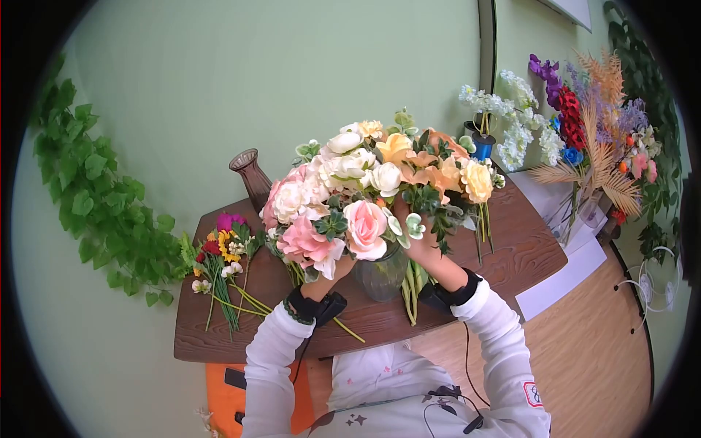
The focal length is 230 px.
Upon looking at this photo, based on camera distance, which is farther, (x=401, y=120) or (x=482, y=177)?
(x=401, y=120)

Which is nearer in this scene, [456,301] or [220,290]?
[456,301]

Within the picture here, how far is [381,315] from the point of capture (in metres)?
0.452

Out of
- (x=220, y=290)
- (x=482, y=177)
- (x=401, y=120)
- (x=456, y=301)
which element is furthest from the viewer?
(x=220, y=290)

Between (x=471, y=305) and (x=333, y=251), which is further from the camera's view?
(x=471, y=305)

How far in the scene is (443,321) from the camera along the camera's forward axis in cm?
40.4

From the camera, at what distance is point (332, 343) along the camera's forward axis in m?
0.428

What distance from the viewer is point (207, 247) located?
56.7cm

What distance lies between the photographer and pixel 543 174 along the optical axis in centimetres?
59.6

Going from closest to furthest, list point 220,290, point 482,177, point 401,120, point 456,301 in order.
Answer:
point 482,177 → point 401,120 → point 456,301 → point 220,290

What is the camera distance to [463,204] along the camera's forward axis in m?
0.222

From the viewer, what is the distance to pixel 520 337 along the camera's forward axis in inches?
9.97

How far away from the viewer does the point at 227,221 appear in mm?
603

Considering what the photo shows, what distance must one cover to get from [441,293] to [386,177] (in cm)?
20.9

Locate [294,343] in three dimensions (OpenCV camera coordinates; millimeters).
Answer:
(-99, 186, 325)

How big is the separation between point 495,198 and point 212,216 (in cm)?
98.1

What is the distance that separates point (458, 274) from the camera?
28.8 centimetres

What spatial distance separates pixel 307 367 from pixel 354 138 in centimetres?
118.3

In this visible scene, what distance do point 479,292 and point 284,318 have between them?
29.4cm

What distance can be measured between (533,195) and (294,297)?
1.066 meters

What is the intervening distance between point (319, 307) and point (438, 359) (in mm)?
924

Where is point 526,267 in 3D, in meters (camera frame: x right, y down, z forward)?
(0.431, 0.095, 0.435)

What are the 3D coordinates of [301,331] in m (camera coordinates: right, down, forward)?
(-0.083, 0.160, 0.321)
